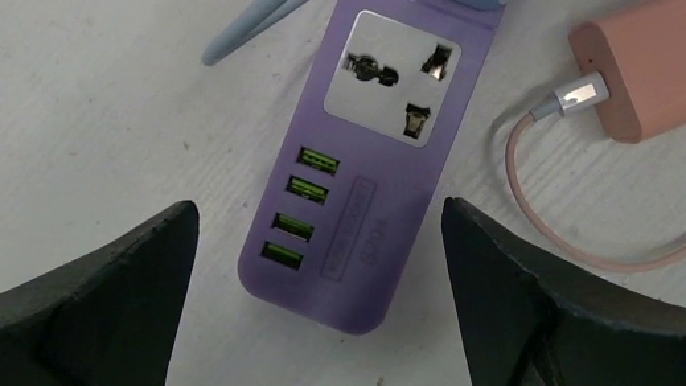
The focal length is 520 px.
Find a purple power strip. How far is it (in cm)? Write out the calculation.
Location: (336, 276)
Opposite edges: (293, 118), (438, 174)
Apparent size = sqrt((438 - 293)**2 + (174 - 118)**2) = 155 px
Real size ~ 4.7 cm
Depth = focal length * real size / apparent size = 520 * 4.7 / 155 = 15.8 cm
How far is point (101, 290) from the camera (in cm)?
8.8
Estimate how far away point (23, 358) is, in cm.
6.6
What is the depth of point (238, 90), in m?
0.19
